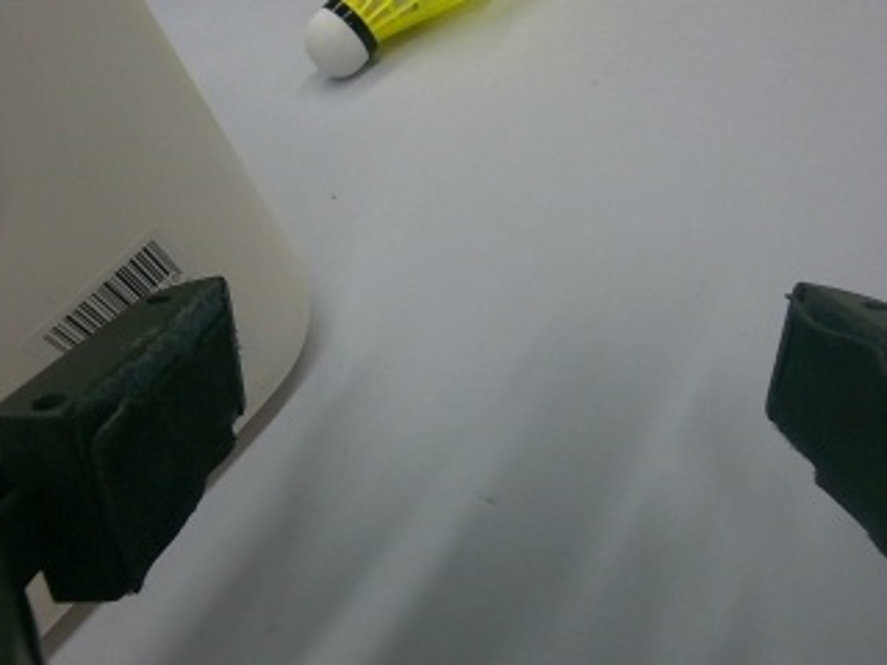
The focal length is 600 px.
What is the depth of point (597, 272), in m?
0.160
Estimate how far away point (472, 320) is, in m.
0.161
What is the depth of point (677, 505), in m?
0.119
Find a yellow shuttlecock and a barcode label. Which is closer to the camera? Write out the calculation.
Yellow shuttlecock: at (350, 48), depth: about 24.6 cm
Barcode label: at (151, 270), depth: about 11.3 cm
Comparison: 11.3 < 24.6
Closer to the camera: barcode label
